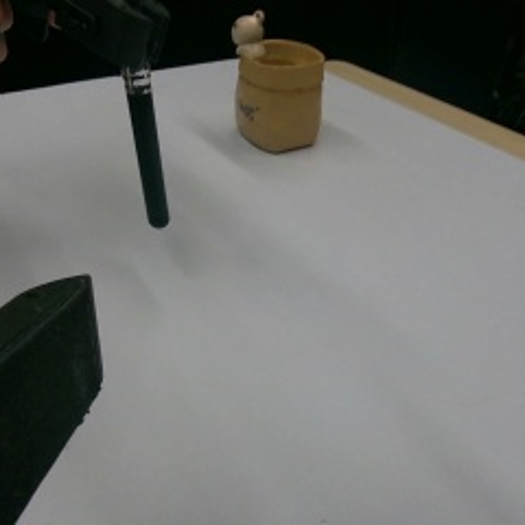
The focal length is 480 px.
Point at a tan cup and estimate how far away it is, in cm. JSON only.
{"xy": [276, 97], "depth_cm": 39.4}
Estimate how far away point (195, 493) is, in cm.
18.8
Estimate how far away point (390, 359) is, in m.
0.245
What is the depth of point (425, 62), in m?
1.587
